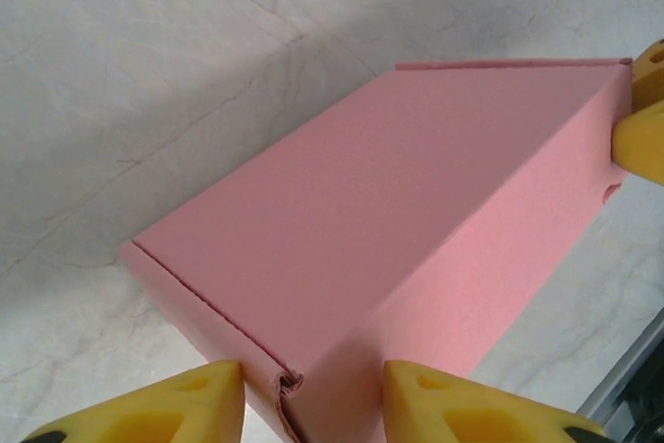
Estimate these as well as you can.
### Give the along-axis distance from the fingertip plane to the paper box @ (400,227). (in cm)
2.9 centimetres in the pointing direction.

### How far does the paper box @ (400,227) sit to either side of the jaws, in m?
Just about 0.022 metres right.

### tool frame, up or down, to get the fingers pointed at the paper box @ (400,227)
Shift up.

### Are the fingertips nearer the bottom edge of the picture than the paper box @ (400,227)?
Yes.

